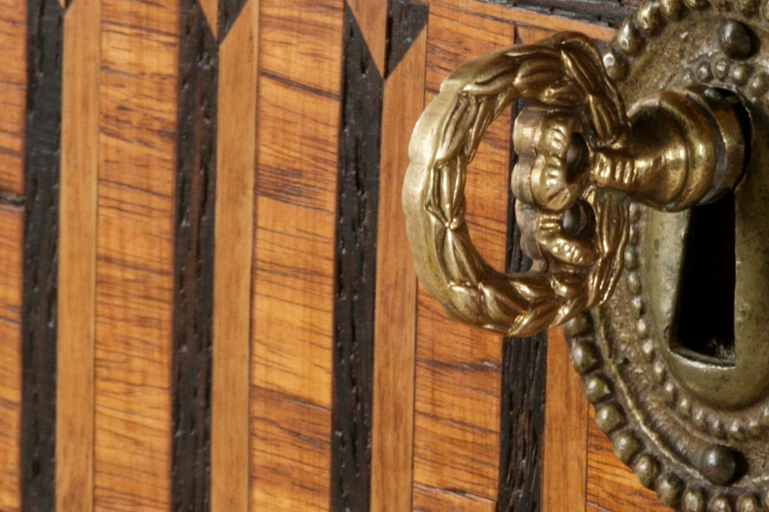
What is the distance between the camera and the keyhole @ column 707, row 285 in centimeters? No need to be exact. Format: JSON
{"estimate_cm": 46}
